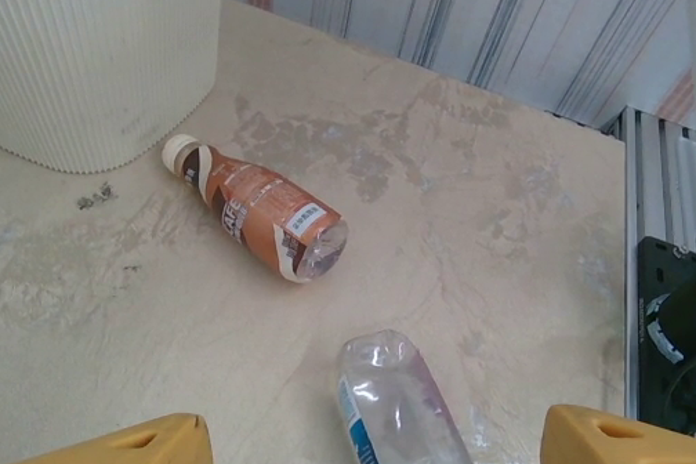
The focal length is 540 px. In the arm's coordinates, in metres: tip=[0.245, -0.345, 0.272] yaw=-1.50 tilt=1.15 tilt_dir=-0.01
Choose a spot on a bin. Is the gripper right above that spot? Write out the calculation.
Bin: at (71, 32)
Where the gripper would land: below the image
Offset right in the image: about -0.161 m
Offset up in the image: about 0.256 m
Image right, in the arm's axes = (cos(yaw), sin(yaw)) = (cos(-1.50), sin(-1.50)) = (0.071, -0.997)
Image up, in the arm's axes = (-sin(yaw), cos(yaw)) = (0.997, 0.071)
Move = offset right * image right + offset up * image up = -0.161 * (0.071, -0.997) + 0.256 * (0.997, 0.071) = (0.244, 0.179) m
New position = tip + move = (0.245, -0.345) + (0.244, 0.179) = (0.489, -0.166) m
Distance to move = sqrt(0.244^2 + 0.179^2) = 0.303 m
Lined up (within 0.02 m)? 0.303 >= 0.02, so no
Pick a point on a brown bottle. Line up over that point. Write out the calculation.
Brown bottle: at (264, 213)
Where the gripper would land: below the image
Offset right in the image: about -0.039 m
Offset up in the image: about 0.213 m
Image right, in the arm's axes = (cos(yaw), sin(yaw)) = (cos(-1.50), sin(-1.50)) = (0.071, -0.997)
Image up, in the arm's axes = (-sin(yaw), cos(yaw)) = (0.997, 0.071)
Move = offset right * image right + offset up * image up = -0.039 * (0.071, -0.997) + 0.213 * (0.997, 0.071) = (0.210, 0.054) m
New position = tip + move = (0.245, -0.345) + (0.210, 0.054) = (0.455, -0.291) m
Distance to move = sqrt(0.210^2 + 0.054^2) = 0.217 m
Lined up to begin with (within 0.02 m)? 0.217 >= 0.02, so no
